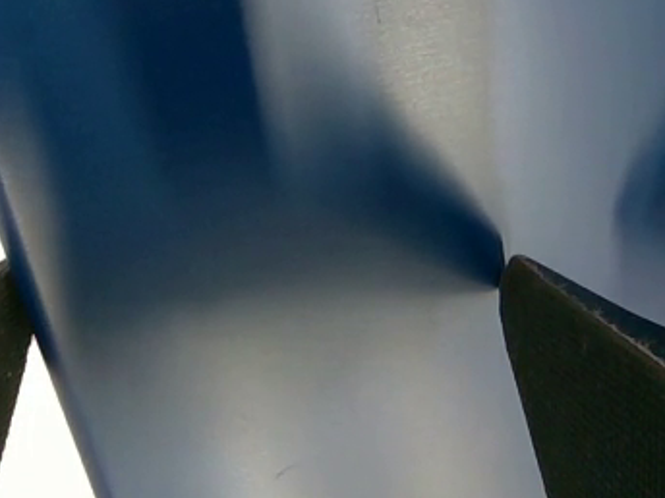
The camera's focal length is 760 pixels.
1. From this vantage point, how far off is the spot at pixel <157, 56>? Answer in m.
0.113 m.
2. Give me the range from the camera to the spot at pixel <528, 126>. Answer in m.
0.140 m.
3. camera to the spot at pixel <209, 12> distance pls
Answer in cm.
11.2 cm.
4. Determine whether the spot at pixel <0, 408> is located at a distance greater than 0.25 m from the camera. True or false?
False.
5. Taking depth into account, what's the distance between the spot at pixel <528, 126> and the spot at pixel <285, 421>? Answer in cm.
7.4 cm.
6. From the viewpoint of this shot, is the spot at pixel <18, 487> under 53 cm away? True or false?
True.
